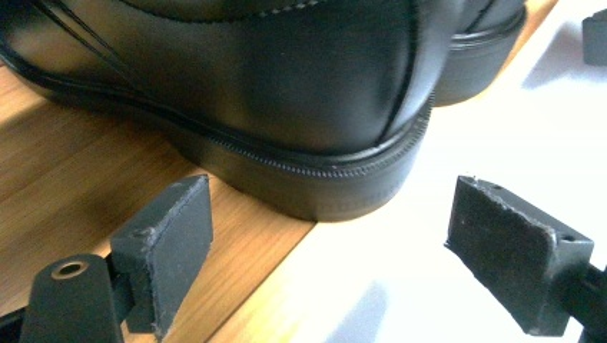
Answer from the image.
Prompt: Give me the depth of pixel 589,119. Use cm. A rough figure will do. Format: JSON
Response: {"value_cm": 16}

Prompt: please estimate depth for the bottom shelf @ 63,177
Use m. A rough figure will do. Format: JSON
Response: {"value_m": 0.14}

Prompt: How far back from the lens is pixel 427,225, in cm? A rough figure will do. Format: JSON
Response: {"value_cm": 13}

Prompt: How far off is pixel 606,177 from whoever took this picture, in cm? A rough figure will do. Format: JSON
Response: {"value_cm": 14}

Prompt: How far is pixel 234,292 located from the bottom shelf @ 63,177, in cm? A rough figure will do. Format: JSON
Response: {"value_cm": 9}

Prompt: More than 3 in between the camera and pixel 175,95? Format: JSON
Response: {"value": true}

